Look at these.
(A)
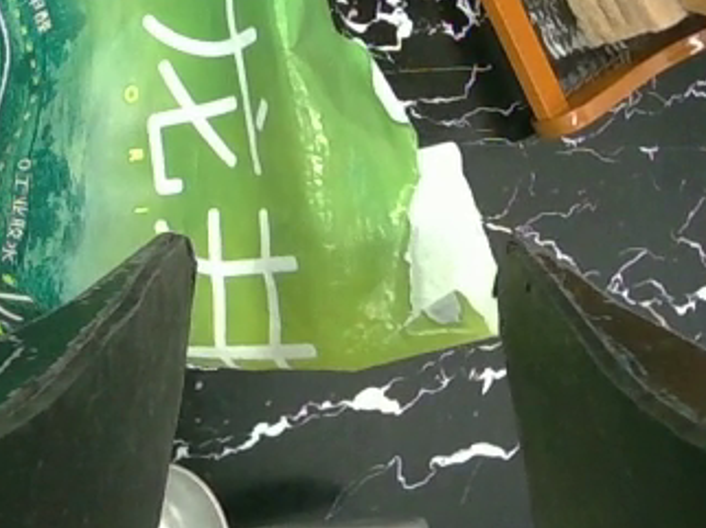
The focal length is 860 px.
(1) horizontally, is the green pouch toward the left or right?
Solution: Left.
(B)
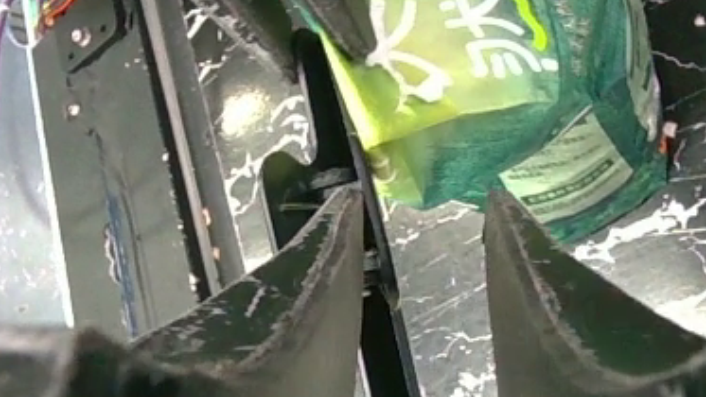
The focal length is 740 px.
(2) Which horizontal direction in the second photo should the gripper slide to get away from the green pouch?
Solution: Left.
